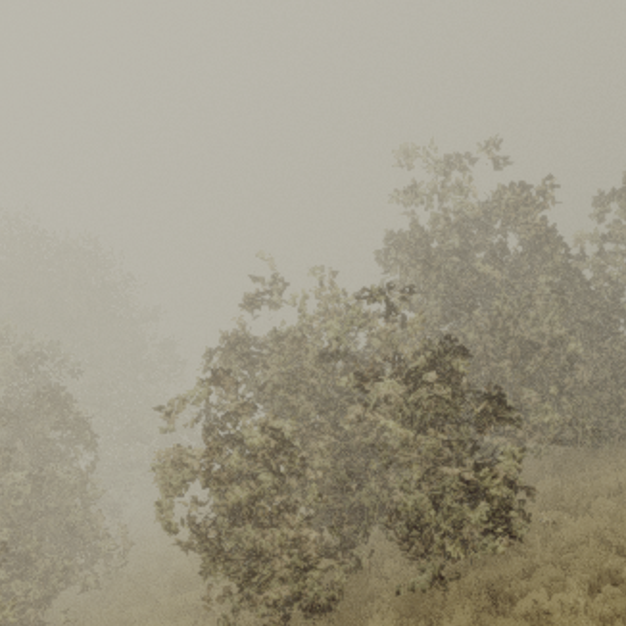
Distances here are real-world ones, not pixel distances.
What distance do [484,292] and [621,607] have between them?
322 inches

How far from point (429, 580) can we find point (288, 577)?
5.95 feet

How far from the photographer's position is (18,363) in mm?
14517

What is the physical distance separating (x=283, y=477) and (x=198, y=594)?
16.2 ft

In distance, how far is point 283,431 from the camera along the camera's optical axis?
791 cm

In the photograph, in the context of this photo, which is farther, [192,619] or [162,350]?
[162,350]

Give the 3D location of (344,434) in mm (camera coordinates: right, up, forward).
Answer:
(568, -2183, 10475)

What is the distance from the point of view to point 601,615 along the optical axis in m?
6.36

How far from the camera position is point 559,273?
42.1 feet

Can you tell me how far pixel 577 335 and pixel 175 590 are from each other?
35.8 feet

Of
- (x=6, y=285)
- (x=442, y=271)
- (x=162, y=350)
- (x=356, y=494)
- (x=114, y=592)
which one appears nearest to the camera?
(x=356, y=494)

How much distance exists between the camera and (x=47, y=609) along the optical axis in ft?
38.0

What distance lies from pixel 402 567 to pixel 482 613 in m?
2.77

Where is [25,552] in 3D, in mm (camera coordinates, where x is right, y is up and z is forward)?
(-5419, -4598, 11446)

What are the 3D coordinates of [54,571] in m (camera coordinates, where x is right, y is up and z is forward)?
(-5.09, -5.17, 11.85)

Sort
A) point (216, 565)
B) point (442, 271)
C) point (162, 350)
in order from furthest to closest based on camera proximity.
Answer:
point (162, 350), point (442, 271), point (216, 565)

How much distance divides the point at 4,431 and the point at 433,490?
12024 millimetres

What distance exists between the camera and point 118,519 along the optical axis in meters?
24.8

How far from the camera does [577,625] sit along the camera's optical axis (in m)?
5.96

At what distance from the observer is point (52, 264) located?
2898cm

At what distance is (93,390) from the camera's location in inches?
1167

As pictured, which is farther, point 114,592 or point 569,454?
point 114,592

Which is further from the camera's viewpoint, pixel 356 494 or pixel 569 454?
pixel 569 454
